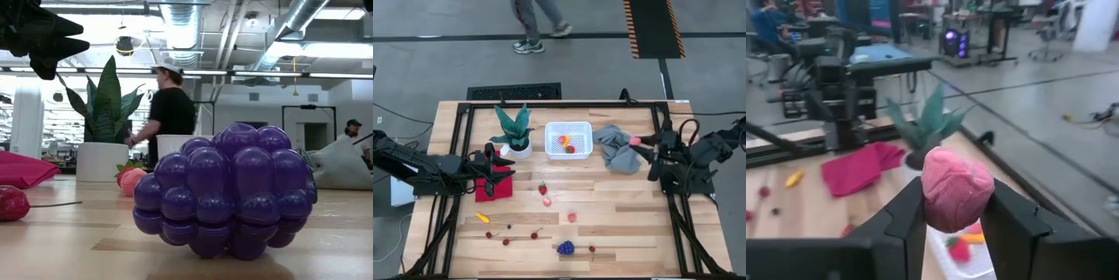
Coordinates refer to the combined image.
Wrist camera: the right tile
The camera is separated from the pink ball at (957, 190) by 0.09 meters.
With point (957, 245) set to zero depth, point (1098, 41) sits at 4.83 meters.
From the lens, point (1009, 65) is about 5.07 meters away.
